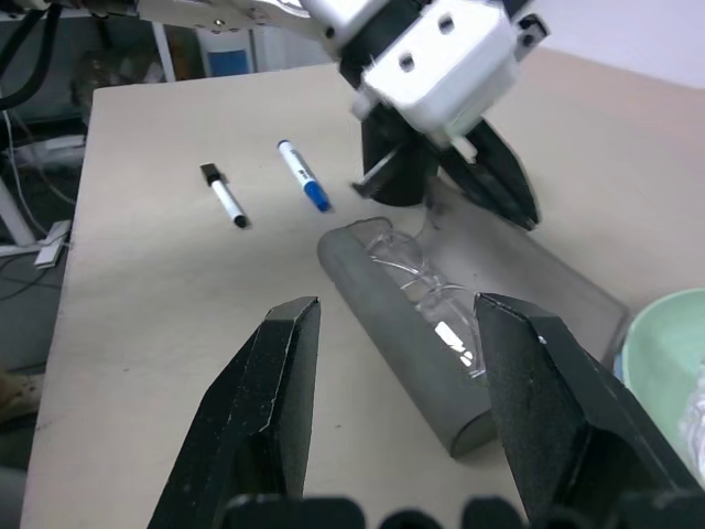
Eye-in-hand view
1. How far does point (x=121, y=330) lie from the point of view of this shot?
Approximately 24.7 cm.
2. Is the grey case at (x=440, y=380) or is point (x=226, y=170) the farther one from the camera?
It's point (x=226, y=170).
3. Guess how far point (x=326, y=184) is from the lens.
The camera is 37.6 cm from point (x=326, y=184).
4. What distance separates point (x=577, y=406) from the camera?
The depth is 6.3 cm.
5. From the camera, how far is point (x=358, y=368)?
Estimated at 22.2 cm.
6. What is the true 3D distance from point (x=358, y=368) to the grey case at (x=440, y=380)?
Around 5.1 cm.
